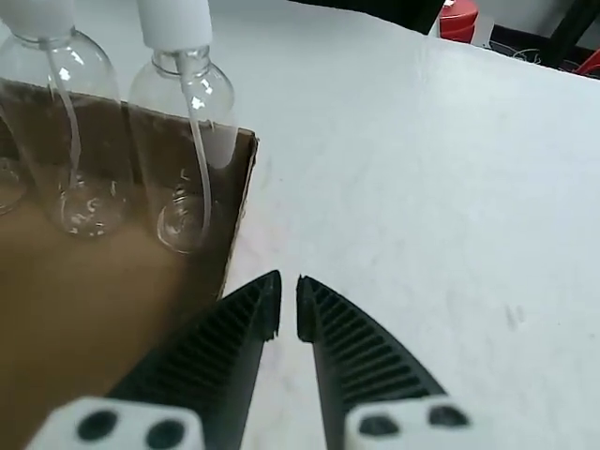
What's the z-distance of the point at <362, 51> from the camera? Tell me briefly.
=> Roughly 37.2 centimeters from the viewpoint.
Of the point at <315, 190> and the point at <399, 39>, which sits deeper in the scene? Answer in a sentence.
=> The point at <399, 39> is the more distant one.
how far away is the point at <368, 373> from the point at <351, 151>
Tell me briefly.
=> About 22.0 centimeters, straight-line.
